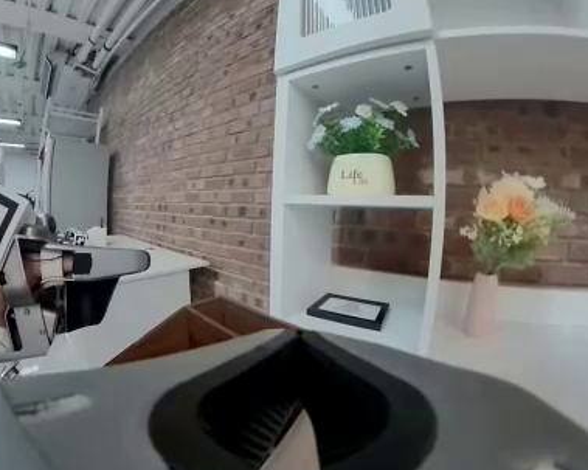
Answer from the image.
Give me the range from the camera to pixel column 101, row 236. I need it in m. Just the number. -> 1.15
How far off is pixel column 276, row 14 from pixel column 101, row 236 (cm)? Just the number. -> 147
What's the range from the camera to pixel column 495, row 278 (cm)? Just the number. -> 35
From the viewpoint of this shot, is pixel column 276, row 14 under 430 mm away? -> No.
